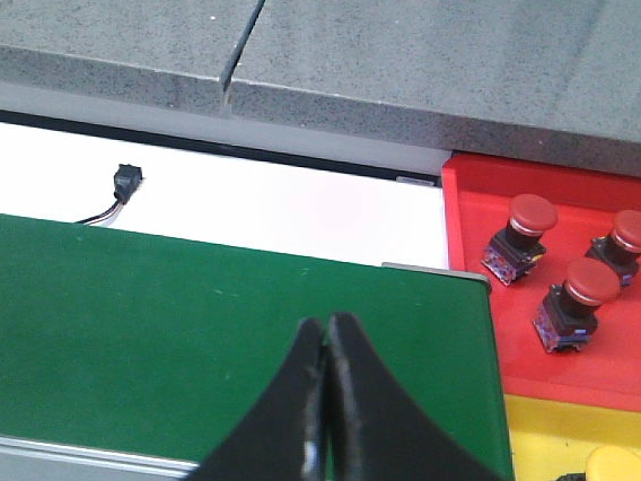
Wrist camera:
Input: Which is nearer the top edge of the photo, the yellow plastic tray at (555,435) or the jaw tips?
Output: The jaw tips are closer to the top edge than the yellow plastic tray at (555,435).
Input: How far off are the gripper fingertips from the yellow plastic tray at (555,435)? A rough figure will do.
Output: That's about 33 centimeters.
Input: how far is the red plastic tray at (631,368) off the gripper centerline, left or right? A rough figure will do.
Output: My estimate is 23 centimeters right.
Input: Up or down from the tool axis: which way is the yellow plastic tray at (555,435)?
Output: In the gripper's own frame, pointing straight at the yellow plastic tray at (555,435) requires the gripper to move down.
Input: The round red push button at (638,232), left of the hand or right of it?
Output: Right!
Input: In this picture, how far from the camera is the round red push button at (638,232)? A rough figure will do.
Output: Its depth is about 43 centimeters.
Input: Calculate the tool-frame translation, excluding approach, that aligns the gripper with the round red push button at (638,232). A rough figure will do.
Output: The gripper should go 24 centimeters right and 10 centimeters down.
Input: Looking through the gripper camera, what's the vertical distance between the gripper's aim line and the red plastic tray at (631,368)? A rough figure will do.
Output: Shift 20 centimeters down to line up.
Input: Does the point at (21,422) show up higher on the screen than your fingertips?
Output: No.
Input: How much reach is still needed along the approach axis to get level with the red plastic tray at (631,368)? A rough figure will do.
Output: Something like 26 centimeters.
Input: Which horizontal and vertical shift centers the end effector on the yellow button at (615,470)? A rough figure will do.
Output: Adjust 15 centimeters right and 16 centimeters down.
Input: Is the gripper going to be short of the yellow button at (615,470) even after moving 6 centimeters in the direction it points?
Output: yes
